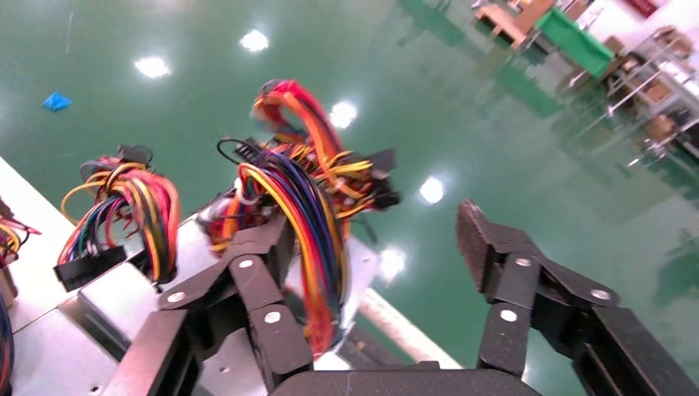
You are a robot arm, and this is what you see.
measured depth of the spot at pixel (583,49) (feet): 12.8
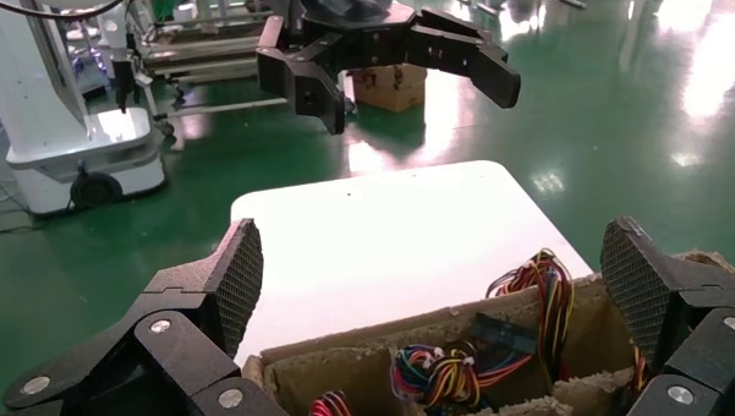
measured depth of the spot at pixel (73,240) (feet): 6.8
